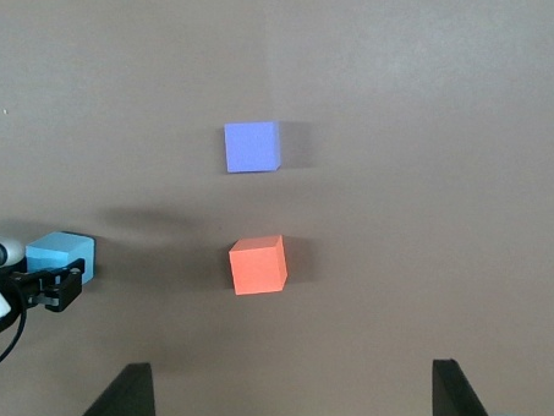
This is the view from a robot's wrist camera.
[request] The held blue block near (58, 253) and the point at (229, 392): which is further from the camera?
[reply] Probably the point at (229, 392).
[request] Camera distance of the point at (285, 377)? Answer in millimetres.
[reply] That's 720 mm.
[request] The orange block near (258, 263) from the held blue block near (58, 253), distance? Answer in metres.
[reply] About 0.26 m apart.
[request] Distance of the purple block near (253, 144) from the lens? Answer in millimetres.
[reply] Around 588 mm.
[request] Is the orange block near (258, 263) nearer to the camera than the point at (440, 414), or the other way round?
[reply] Going with the point at (440, 414).
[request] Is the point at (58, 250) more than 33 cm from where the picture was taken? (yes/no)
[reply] yes
